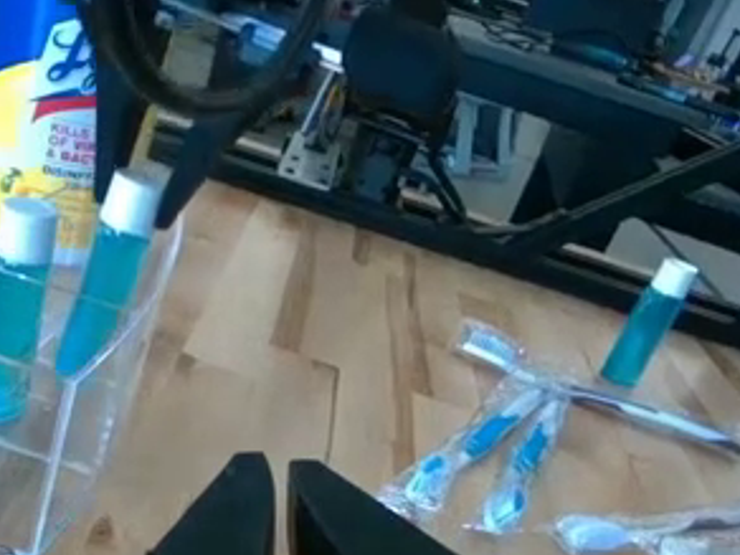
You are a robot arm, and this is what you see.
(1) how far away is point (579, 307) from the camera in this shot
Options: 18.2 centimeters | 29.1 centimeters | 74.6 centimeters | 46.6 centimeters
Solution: 74.6 centimeters
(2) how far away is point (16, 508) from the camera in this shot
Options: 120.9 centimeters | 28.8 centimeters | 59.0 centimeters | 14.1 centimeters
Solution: 28.8 centimeters
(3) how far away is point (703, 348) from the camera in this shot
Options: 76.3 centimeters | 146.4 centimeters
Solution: 76.3 centimeters
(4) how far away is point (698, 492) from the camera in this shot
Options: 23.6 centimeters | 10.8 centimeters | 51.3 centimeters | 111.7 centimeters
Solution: 51.3 centimeters
